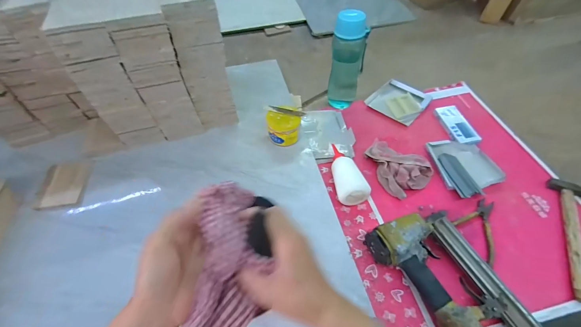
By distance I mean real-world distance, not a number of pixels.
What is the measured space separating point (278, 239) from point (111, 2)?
1.677 feet

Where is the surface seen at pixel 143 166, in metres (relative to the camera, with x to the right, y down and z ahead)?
(-0.340, 0.008, 0.610)

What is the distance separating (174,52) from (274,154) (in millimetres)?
286

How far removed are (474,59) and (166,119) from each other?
36.47 inches

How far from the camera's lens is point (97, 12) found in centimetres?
44.6

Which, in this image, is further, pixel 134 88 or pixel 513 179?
pixel 513 179

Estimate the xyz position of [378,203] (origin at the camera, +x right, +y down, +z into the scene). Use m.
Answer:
(0.189, 0.086, 0.567)

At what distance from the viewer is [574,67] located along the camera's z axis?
78.8 centimetres

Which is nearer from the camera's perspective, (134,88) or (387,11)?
(134,88)

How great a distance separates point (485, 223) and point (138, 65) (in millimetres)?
717

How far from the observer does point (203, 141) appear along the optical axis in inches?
25.50

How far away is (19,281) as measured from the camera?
18.15 inches

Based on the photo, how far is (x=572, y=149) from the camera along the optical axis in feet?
2.147

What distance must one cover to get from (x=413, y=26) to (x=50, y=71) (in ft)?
3.649

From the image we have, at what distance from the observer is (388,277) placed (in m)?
0.463

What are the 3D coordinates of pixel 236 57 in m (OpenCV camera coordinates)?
(-0.186, -0.365, 0.916)

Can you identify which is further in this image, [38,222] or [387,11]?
[387,11]

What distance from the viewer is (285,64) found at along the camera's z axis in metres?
0.868

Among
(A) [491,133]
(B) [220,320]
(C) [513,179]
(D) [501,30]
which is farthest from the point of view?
(D) [501,30]

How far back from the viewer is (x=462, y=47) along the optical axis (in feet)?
2.951

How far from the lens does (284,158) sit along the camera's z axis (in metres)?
0.609

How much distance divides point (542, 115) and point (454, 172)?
12.86 inches

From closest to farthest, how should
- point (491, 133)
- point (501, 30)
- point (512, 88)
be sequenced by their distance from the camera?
point (491, 133) → point (512, 88) → point (501, 30)
